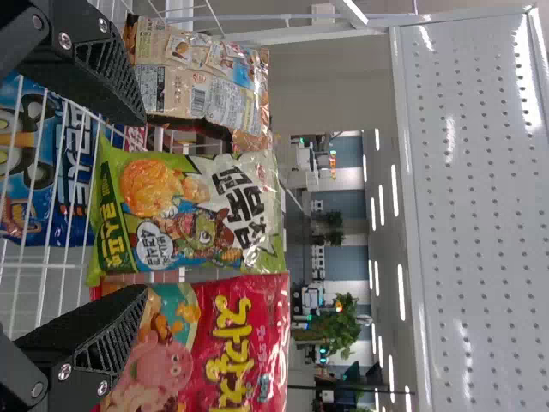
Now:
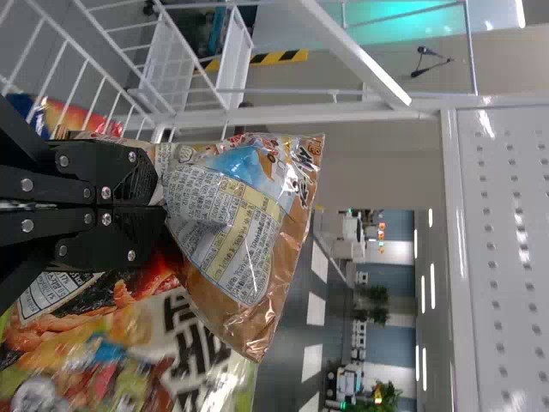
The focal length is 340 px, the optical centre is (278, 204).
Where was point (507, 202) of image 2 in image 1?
[433, 91]
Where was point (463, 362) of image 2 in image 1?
[407, 190]
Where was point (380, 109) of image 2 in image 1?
[346, 29]
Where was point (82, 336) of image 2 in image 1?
[167, 197]
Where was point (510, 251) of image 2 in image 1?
[435, 122]
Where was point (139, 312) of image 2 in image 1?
[198, 183]
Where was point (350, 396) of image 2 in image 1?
[314, 309]
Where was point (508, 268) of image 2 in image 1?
[433, 132]
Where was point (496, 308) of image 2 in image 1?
[426, 157]
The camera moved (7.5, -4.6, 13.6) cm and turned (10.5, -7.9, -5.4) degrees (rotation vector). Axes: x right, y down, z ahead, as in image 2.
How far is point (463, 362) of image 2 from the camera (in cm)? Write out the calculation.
Match in image 1: (407, 190)
Lens distortion: small
With the camera's turn undone = (407, 190) rotated by (-10.5, 7.9, 5.4) degrees = (464, 269)
Parallax in y = 269 - 362 = -93 px
Pixels from centre = 269 - 204 = 65 px
Depth = (focal length · move down - pixels from centre · move ahead) / parallax = (340 · (-4.6) - 65 · 13.6) / (-93) = (-1564 - 884) / (-93) = -2448 / (-93) = 26.3 cm
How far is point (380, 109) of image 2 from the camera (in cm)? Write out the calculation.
Match in image 1: (346, 29)
Lens distortion: small
With the camera's turn undone = (346, 29) rotated by (-10.5, 7.9, 5.4) degrees = (403, 105)
Parallax in x = 403 - 380 = 23 px
Pixels from centre = 403 - 278 = 125 px
Depth = (focal length · move right - pixels from centre · move ahead) / parallax = (340 · 7.5 - 125 · 13.6) / 23 = (2550 - 1700) / 23 = 850 / 23 = 37.0 cm
